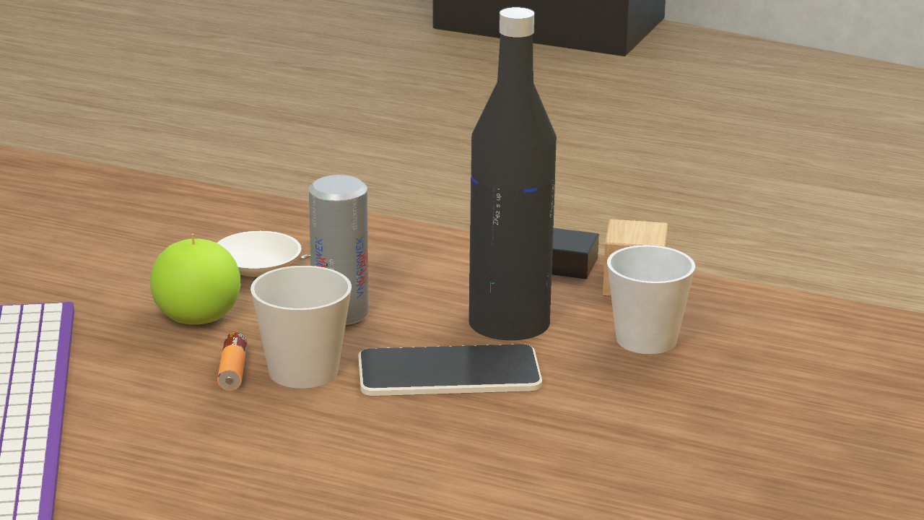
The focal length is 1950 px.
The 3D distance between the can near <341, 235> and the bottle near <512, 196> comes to 16 cm.
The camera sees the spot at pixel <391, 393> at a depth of 169 cm.
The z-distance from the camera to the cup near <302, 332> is 167 cm.
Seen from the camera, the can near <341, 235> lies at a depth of 177 cm.
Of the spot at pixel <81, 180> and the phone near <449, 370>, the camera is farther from the spot at pixel <81, 180>.
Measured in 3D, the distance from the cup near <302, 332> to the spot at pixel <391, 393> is 10 cm.
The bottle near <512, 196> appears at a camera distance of 173 cm.
